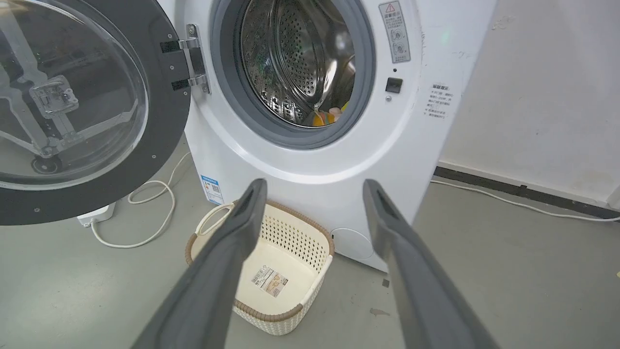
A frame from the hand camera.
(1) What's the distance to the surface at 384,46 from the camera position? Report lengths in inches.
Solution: 13.8 in
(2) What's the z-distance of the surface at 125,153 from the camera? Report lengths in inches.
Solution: 15.9 in
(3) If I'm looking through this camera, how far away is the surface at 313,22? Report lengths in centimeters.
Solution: 72.3 cm
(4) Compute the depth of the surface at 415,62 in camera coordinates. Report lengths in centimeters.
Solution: 34.3 cm
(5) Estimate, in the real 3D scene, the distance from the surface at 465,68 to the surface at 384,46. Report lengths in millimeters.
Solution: 116 mm
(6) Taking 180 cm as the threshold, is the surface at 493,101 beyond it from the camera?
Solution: no
